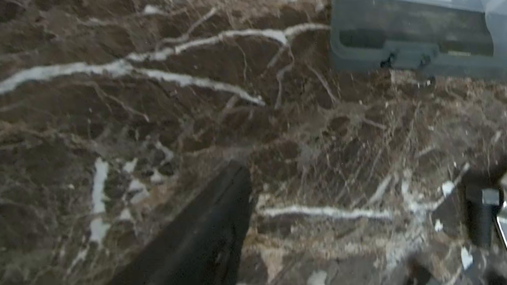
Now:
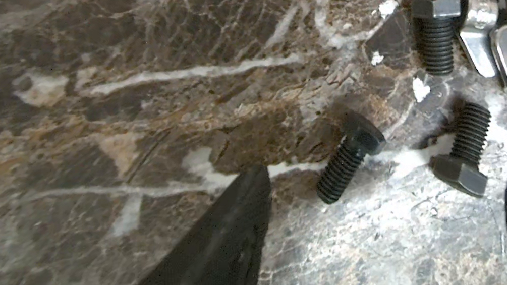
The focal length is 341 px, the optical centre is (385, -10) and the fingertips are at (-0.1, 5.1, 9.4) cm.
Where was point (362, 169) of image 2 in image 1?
out of view
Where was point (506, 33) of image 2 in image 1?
out of view
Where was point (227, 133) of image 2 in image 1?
[338, 264]
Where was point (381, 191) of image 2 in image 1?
out of view
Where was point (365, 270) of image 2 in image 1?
out of view
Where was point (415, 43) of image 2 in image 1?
[464, 219]
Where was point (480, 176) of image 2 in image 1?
out of view
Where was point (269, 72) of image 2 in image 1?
[369, 221]
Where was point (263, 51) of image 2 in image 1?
[367, 204]
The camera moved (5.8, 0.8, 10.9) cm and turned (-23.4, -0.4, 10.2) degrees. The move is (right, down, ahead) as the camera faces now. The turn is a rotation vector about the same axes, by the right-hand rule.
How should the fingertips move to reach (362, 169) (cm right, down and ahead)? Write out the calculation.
Same point in image 1: out of view, so can't triangulate
Depth by eye ≈ 15.1 cm
Right of the camera ≈ -1.0 cm
Down from the camera ≈ 7.5 cm
From the fingertips = (right, down, depth) - fingertips = (-1.0, 7.5, 15.1) - (-0.1, 5.1, 9.4) = (-0.9, 2.4, 5.7) cm
Between the fingers? no
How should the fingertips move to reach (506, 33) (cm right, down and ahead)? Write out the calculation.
Same point in image 1: out of view, so can't triangulate
Depth by eye ≈ 15.9 cm
Right of the camera = (x - centre x) * depth / focal length = (506 - 385) * 15.9 / 341 = 5.6 cm
Down from the camera = (y - centre y) * depth / focal length = (33 - (-10)) * 15.9 / 341 = 2.0 cm
From the fingertips = (right, down, depth) - fingertips = (5.6, 2.0, 15.9) - (-0.1, 5.1, 9.4) = (5.7, -3.1, 6.5) cm
Between the fingers? no
